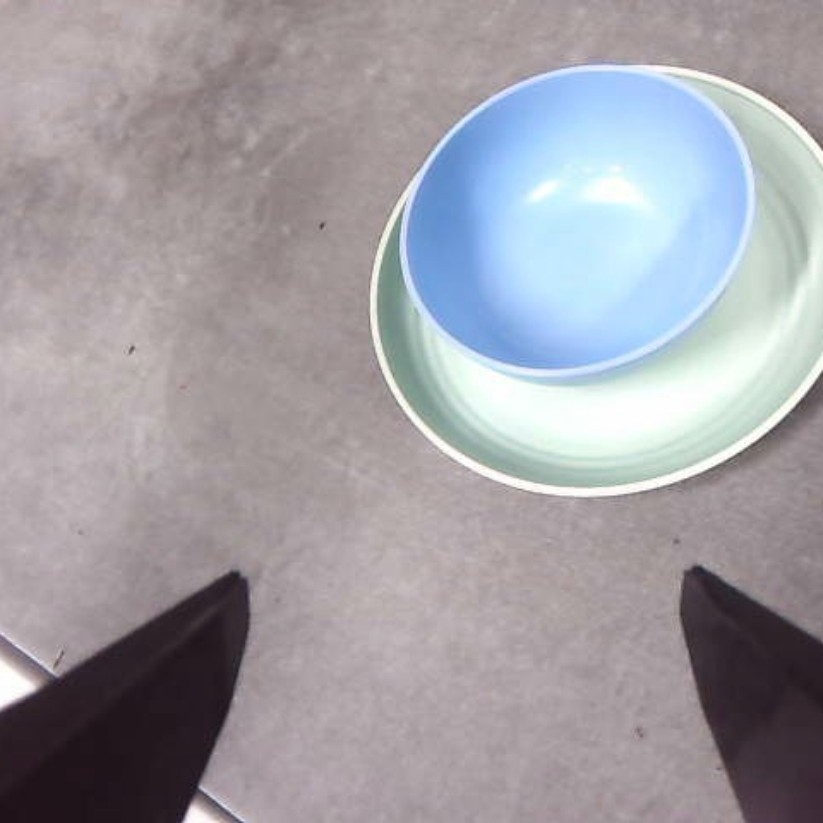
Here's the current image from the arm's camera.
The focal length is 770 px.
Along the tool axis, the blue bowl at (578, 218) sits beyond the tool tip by 10.5in.
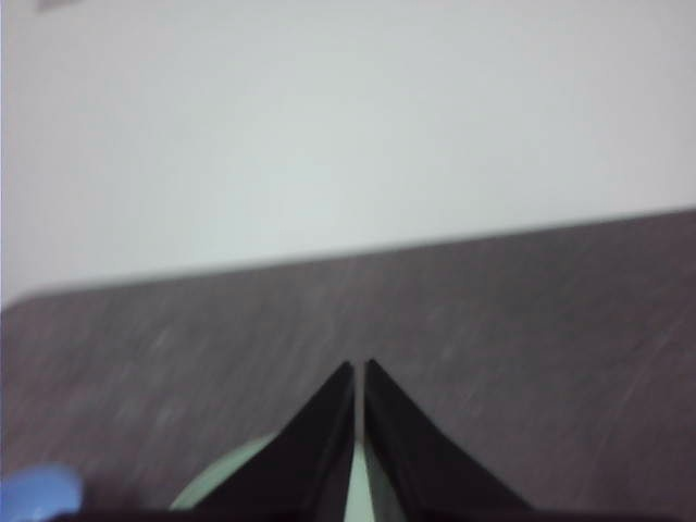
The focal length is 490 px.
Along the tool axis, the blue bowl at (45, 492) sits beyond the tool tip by 8.6in.
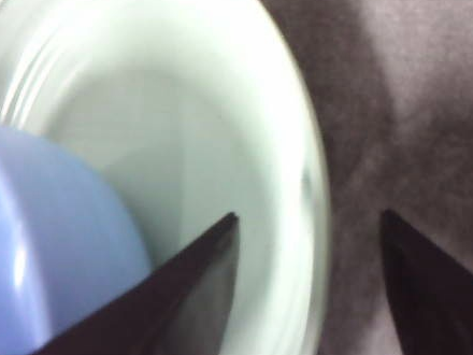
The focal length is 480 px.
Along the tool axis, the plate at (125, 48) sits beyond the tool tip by 3.3in.
